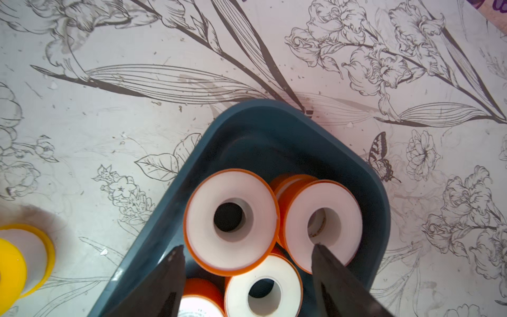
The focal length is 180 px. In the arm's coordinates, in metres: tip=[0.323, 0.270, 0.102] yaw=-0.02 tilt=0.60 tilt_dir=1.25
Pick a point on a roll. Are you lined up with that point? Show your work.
Roll: pixel (228, 253)
Where the gripper would land, going straight down: (237, 229)
Error right in the image ≈ -0.009 m
Error up in the image ≈ -0.013 m
Image right, in the arm's axes = (cos(yaw), sin(yaw)) = (cos(-0.02), sin(-0.02)) = (1.000, -0.020)
Image up, in the arm's axes = (-sin(yaw), cos(yaw)) = (0.020, 1.000)
Move = error right × image right + error up × image up = -0.009 × (1.000, -0.020) + (-0.013) × (0.020, 1.000) = (-0.009, -0.013) m
Target = tip + move = (0.323, 0.270) + (-0.009, -0.013) = (0.314, 0.257) m
Distance to move = √((-0.009)² + (-0.013)²) = 0.016 m
Lined up (within 0.02 m)? 0.016 < 0.02, so yes
